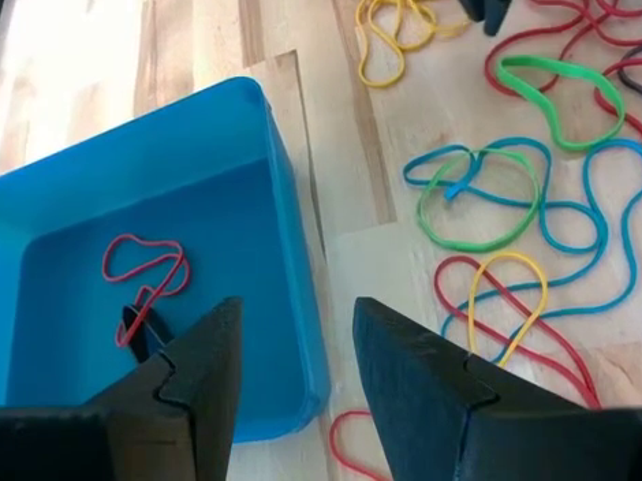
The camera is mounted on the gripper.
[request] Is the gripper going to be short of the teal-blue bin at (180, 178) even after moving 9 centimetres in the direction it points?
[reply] Yes
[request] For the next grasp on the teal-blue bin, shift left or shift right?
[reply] Left
